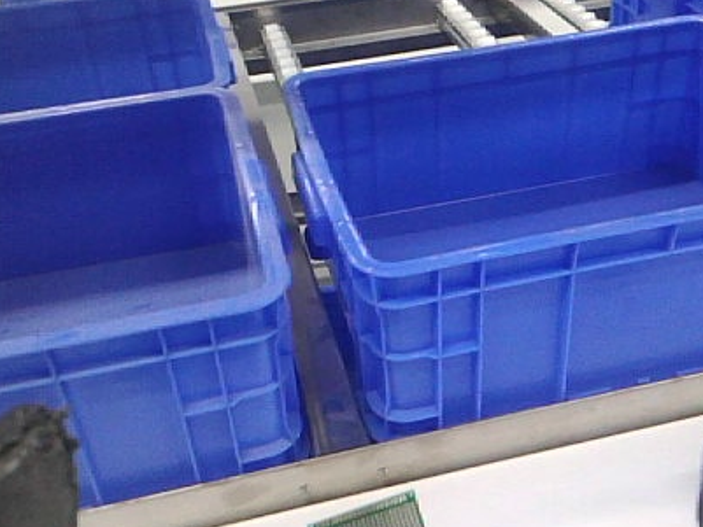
Estimate how far from the lens the surface at (383, 307) is. Roughly is fine.
55 cm
Camera distance of the surface at (363, 207)? Roughly is fine.
84 cm
What's the depth of the surface at (333, 128) in this frame? Roughly is fine.
79 cm
how far away is the surface at (195, 386) from the camera in this shot
Roughly is fine.
55 cm
